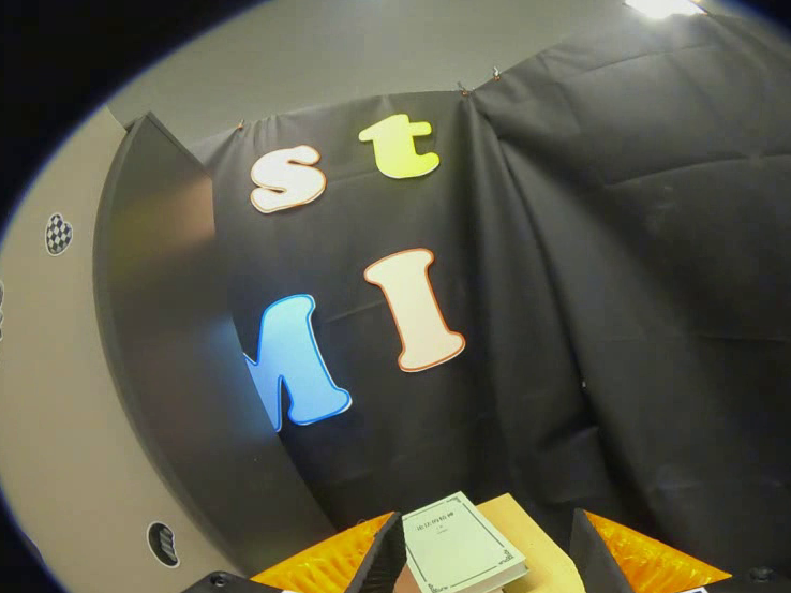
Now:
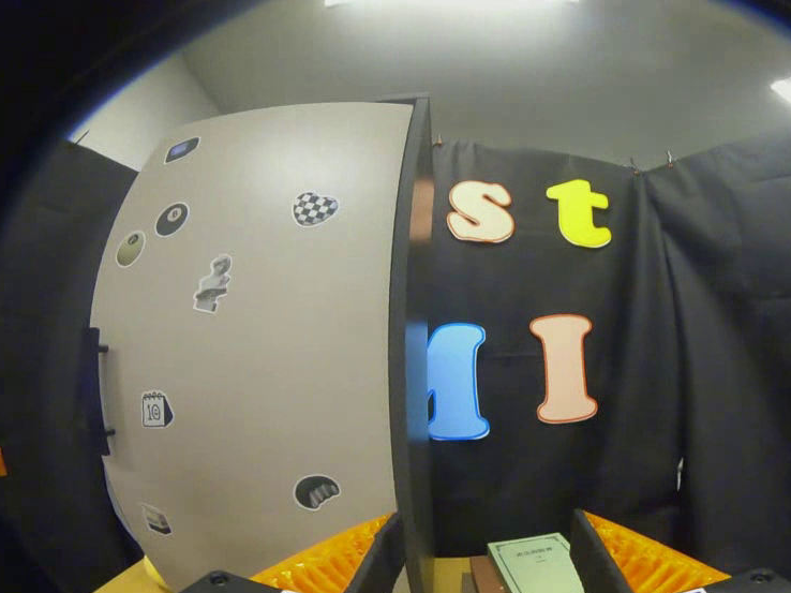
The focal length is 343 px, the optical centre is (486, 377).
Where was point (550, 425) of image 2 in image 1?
[417, 373]
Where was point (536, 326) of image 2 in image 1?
[370, 274]
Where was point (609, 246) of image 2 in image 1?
[439, 169]
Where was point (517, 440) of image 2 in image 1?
[385, 399]
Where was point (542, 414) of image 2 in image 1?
[404, 364]
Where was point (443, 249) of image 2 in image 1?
[248, 230]
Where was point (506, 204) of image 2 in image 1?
[314, 161]
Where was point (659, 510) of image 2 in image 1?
[577, 435]
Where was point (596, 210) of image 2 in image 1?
[418, 139]
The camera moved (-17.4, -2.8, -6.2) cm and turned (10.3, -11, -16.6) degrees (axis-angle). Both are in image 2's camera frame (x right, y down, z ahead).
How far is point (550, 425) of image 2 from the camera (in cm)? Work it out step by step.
Match in image 1: (417, 373)
Lens distortion: small
Without the rotation = (417, 373) rotated by (-10.3, 11, 16.6) degrees = (478, 424)
Parallax in x = 478 - 550 = -72 px
Pixels from centre = 478 - 486 = -8 px
Depth = (focal length * move right - pixels from centre * move ahead) / parallax = (343 * (-17.4) - (-8) * (-6.2)) / (-72) = (-5968.2 - 49.6) / (-72) = -6017.8 / (-72) = 83.6 cm
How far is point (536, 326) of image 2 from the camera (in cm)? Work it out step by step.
Match in image 1: (370, 274)
Lens distortion: too large to triangulate
Estimated depth: about 81.8 cm
